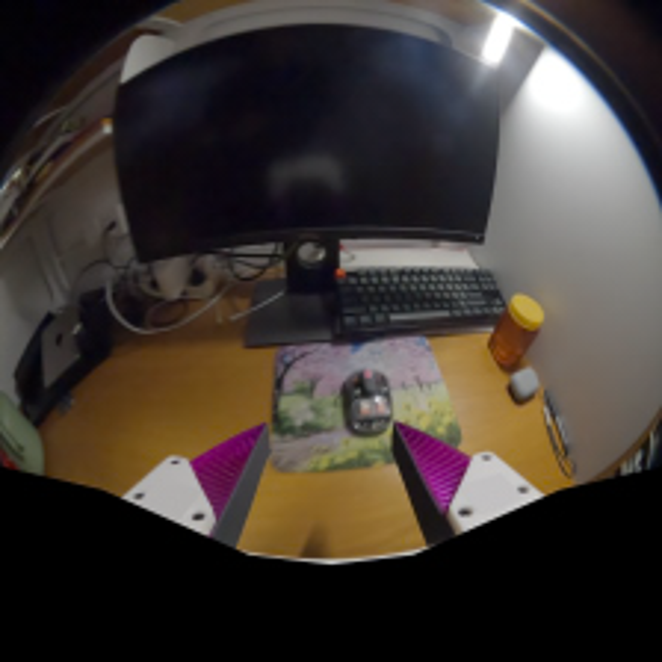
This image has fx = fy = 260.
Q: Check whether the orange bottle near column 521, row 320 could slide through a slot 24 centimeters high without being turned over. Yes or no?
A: yes
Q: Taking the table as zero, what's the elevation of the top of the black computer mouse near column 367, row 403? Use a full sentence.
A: The top of the black computer mouse near column 367, row 403 is 4.1 centimeters above the table.
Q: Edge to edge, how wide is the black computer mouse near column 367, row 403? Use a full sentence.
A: The width across the black computer mouse near column 367, row 403 works out to 6.3 centimeters.
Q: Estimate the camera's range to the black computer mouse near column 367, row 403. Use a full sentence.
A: The camera is separated from the black computer mouse near column 367, row 403 by 32.9 centimeters.
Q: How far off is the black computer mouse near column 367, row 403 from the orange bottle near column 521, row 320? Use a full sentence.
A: The direct distance between the orange bottle near column 521, row 320 and the black computer mouse near column 367, row 403 works out to 28.3 centimeters.
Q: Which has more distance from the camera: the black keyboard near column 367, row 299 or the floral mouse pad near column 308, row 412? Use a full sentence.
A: From the camera's viewpoint, the farther of the floral mouse pad near column 308, row 412 and the black keyboard near column 367, row 299 is the black keyboard.
